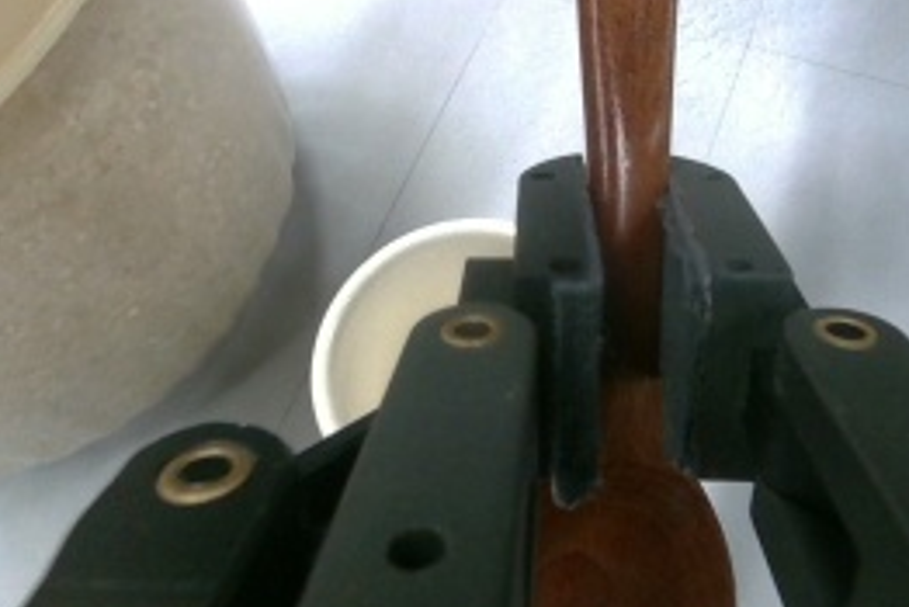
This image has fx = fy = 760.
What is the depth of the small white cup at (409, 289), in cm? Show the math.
Real size ≈ 5.0 cm
Endpoints: (313, 398), (472, 219)
Apparent size = √((472 - 313)² + (398 - 219)²) = 239 px
Depth = focal length × real size / apparent size = 760 × 5.0 / 239 = 15.9 cm
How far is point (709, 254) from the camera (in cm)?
9.0
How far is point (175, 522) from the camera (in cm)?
5.9
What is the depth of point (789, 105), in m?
0.26
